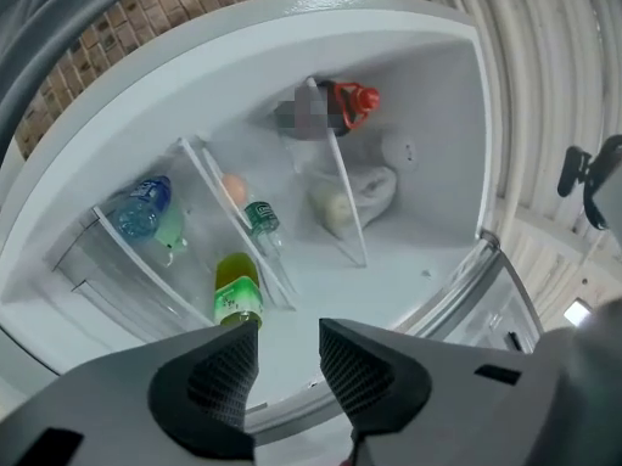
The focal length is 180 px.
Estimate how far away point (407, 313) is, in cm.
30.8
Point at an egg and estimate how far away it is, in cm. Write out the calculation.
Location: (236, 186)
Opposite edges: (228, 174), (245, 201)
Size in the image = √((245 − 228)² + (201 − 174)²) = 32 px
Physical size ≈ 5.1 cm
Depth = focal length × physical size ÷ size in the image = 180 × 5.1 ÷ 32 = 28.7 cm
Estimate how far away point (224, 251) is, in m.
0.558
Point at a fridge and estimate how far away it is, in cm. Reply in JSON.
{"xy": [407, 290], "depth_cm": 34.3}
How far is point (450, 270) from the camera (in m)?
0.324
